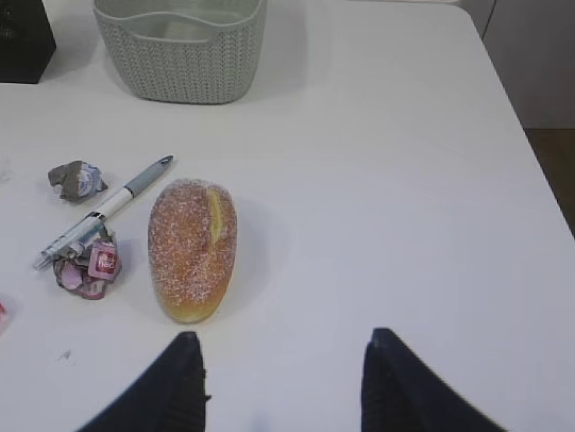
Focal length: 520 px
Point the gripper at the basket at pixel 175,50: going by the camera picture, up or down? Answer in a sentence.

To line up on the basket at pixel 175,50, the camera view shows the gripper should go up.

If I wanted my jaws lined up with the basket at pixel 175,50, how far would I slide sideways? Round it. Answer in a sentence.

The lateral offset of the basket at pixel 175,50 from the gripper fingertips is 0.09 meters left.

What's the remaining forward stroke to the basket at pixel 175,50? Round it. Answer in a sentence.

For the fingertips to be even with the basket at pixel 175,50, the arm must advance 0.39 meters.

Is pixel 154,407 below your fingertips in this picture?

Yes.

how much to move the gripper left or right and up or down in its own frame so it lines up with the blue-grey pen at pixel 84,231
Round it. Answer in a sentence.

The in-plane displacement from the gripper axis to the blue-grey pen at pixel 84,231 amounts to 0.15 meters left and 0.09 meters down.

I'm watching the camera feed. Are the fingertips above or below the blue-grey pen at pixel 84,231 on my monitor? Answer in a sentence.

In the photo, the fingertips are below the blue-grey pen at pixel 84,231.

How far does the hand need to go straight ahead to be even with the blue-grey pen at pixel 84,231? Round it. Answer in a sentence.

In the gripper's forward direction, the gap from the tips to the blue-grey pen at pixel 84,231 measures 0.28 meters.

